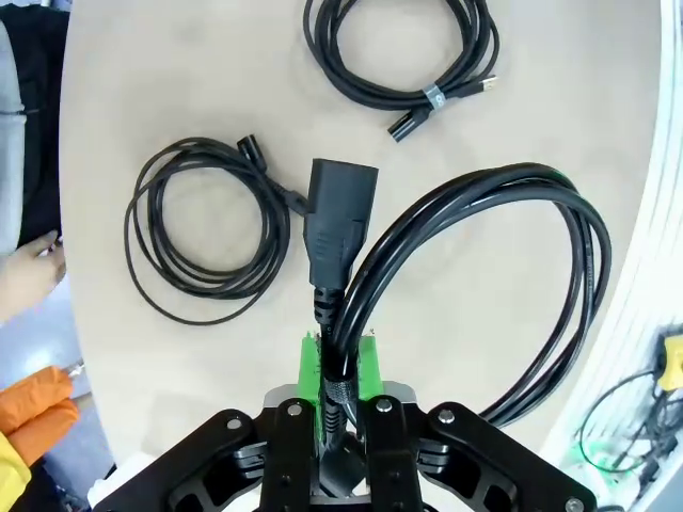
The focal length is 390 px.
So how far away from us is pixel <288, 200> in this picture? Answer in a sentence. Pixel <288, 200> appears at a camera distance of 31.3 cm.
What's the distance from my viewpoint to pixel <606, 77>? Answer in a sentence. The distance between the camera and pixel <606, 77> comes out to 24.6 cm.
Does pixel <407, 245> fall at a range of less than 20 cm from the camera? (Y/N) Y
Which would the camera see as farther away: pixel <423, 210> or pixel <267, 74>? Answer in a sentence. In terms of distance to the camera, between pixel <423, 210> and pixel <267, 74> the larger belongs to pixel <267, 74>.
